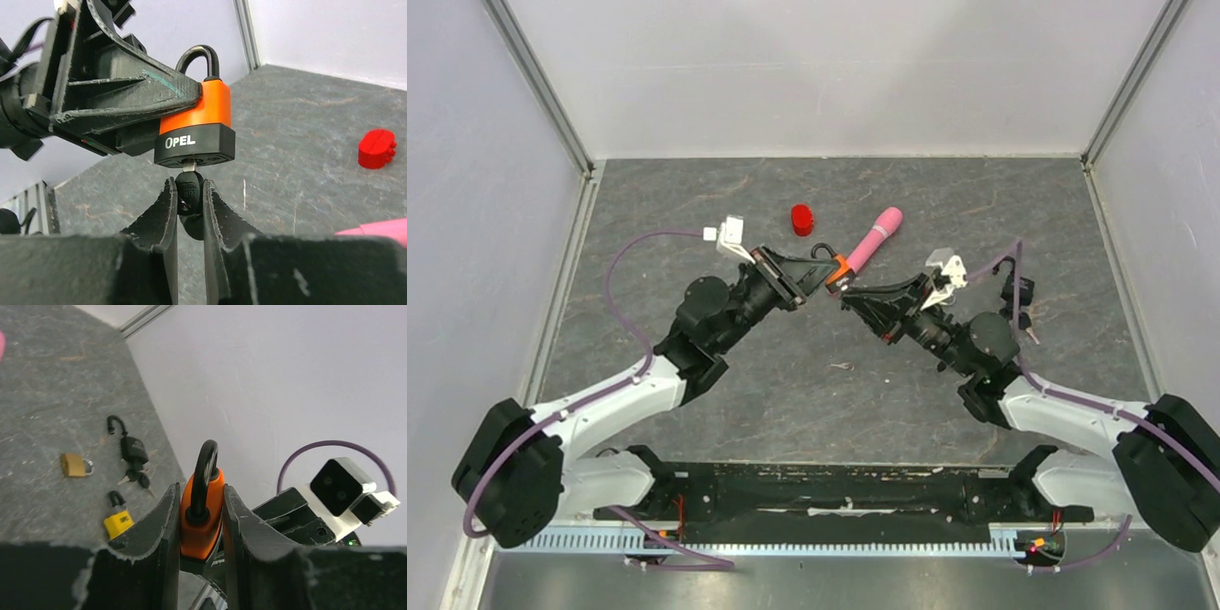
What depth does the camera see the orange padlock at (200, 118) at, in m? About 0.140 meters
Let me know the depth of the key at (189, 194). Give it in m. About 0.139 meters
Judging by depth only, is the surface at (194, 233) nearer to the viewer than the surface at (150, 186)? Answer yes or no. Yes
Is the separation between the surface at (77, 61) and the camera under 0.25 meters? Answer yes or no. Yes
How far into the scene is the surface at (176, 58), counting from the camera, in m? About 0.778 meters
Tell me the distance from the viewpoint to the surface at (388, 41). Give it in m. About 0.541 meters
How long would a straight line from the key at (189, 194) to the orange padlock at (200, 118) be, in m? About 0.039 meters
